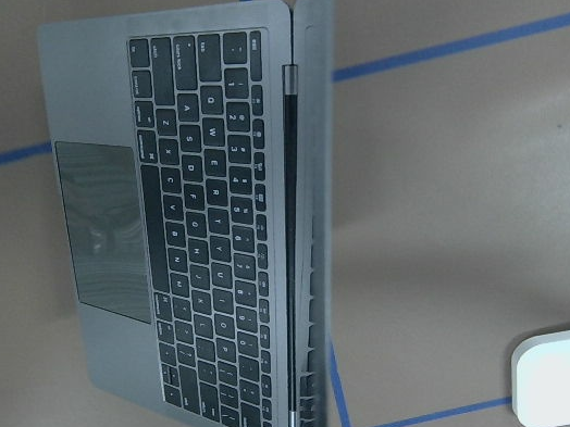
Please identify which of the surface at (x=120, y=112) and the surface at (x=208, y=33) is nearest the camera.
The surface at (x=208, y=33).
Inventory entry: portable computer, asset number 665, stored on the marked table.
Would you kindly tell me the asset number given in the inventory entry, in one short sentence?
The asset number is 665.
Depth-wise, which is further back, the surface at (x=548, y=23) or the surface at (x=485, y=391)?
The surface at (x=485, y=391).
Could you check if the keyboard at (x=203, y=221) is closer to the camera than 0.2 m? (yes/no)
No.
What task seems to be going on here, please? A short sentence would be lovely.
The task seems to involve handling an open laptop, perhaps opening or closing its lid.
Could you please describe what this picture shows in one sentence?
An open grey laptop with black keys is seen from above on a beige surface marked with blue lines, with part of a white object with rounded corners at the lower right.
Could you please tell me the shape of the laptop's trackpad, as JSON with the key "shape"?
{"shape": "rectangle"}
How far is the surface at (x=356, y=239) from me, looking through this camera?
0.484 m.
